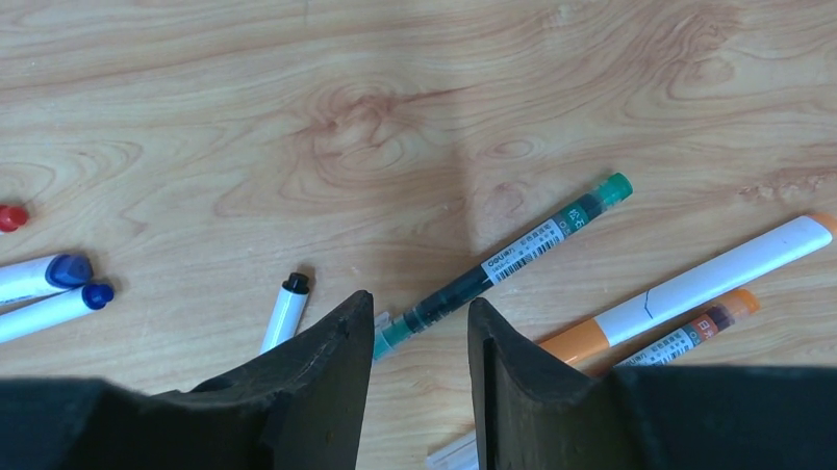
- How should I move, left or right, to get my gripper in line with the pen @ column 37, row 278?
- Left.
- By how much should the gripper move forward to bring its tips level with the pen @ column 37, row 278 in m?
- 0.005 metres.
